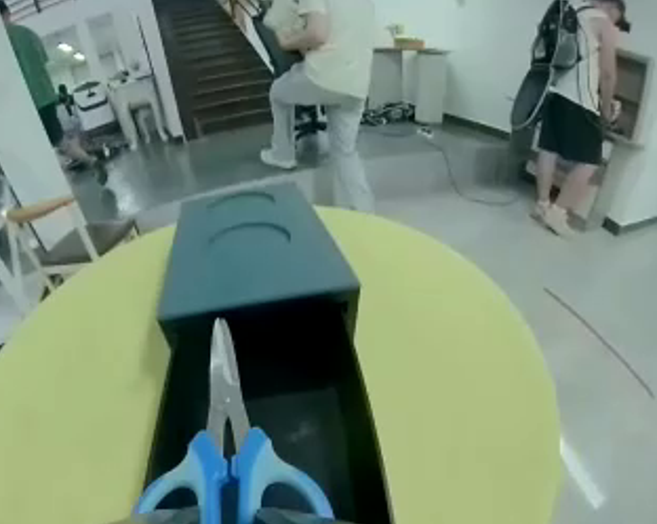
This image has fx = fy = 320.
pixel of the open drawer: (304,388)
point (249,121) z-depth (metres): 3.18
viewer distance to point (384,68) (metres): 3.24
